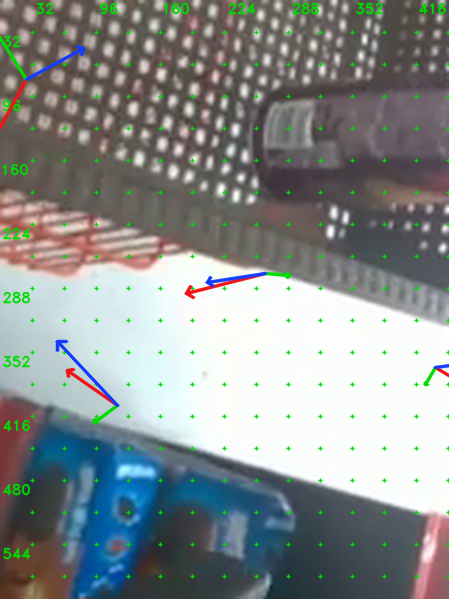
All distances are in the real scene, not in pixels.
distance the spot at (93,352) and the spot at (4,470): 21.6 inches
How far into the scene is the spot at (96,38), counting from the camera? 16.4 inches
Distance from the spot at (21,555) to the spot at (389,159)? 16.9 inches
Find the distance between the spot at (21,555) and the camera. 27.1 inches
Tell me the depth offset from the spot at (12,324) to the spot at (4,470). -18.1 inches
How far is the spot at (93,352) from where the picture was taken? 49.6 inches
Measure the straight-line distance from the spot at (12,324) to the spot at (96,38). 31.5 inches
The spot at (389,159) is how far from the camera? 15.8 inches
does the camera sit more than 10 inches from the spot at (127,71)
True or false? True
